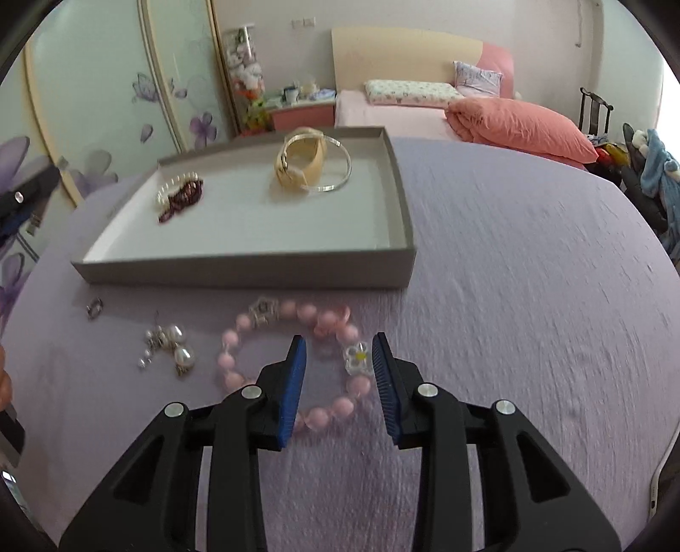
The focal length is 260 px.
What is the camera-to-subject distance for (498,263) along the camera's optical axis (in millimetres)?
166

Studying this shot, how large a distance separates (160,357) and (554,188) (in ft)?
1.43

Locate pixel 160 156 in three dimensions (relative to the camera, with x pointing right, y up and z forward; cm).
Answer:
(-96.4, 63.9, 105.7)

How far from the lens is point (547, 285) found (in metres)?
0.15

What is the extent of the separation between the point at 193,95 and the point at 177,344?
5.981ft

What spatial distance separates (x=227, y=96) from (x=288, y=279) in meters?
2.25

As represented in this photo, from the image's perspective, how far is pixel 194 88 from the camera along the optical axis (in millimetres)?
1189

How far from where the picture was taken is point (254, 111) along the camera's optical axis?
1637 mm

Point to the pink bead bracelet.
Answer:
[318, 419]

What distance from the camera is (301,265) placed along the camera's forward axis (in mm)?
148

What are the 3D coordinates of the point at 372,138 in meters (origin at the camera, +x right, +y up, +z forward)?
(0.039, 0.161, 0.276)

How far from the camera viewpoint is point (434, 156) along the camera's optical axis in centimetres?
27.6

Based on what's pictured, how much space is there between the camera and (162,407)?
115 mm

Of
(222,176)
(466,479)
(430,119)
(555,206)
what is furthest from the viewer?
(430,119)

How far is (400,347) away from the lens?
13.4cm

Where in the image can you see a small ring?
[94, 308]

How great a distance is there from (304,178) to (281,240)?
71mm

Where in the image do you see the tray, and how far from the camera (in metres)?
(255, 265), 0.151 metres

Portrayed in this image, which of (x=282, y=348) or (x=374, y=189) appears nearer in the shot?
(x=282, y=348)

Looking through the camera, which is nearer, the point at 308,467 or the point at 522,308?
the point at 308,467
